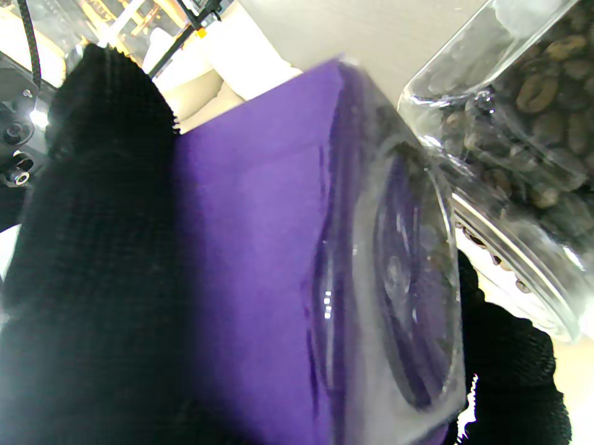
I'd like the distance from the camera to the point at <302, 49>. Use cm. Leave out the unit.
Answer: 73.6
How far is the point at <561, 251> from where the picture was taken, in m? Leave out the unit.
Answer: 0.092
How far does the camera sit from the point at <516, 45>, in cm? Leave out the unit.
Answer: 9.1
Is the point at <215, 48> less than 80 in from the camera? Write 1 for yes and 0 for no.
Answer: 1
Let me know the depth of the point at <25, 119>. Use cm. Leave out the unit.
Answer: 18.3
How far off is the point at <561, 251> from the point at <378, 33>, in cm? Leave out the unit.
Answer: 39.8
